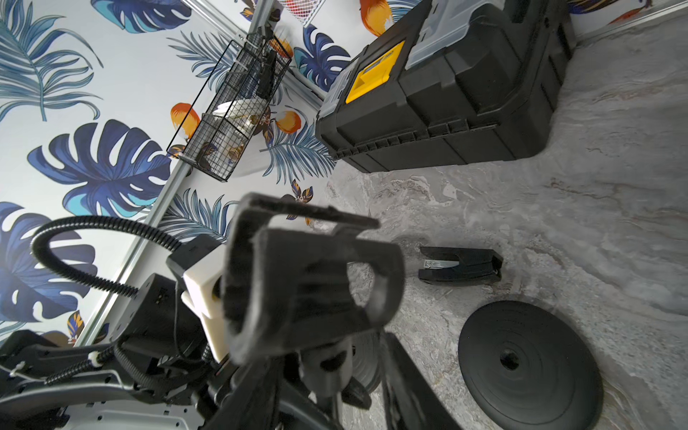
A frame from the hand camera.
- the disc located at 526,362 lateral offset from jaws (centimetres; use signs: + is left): -19
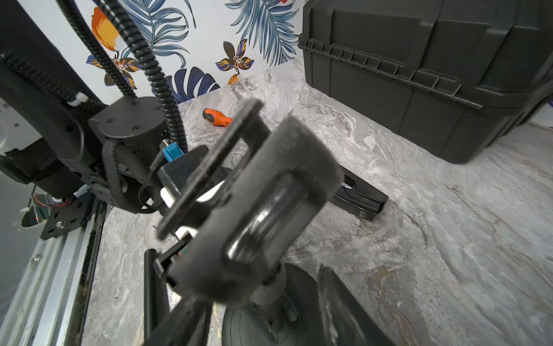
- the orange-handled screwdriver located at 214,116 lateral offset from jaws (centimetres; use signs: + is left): +14
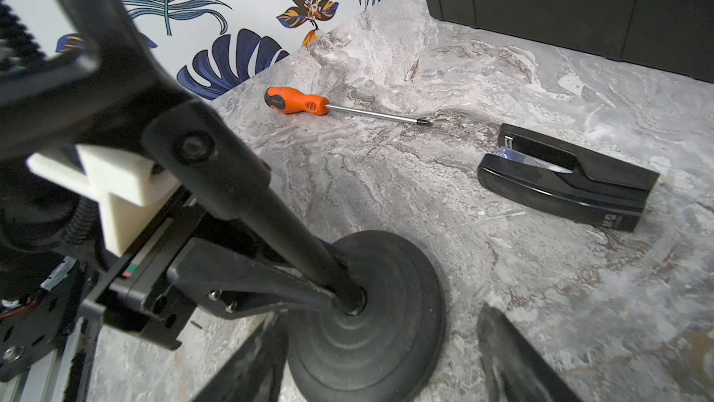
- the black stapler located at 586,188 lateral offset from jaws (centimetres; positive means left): -13
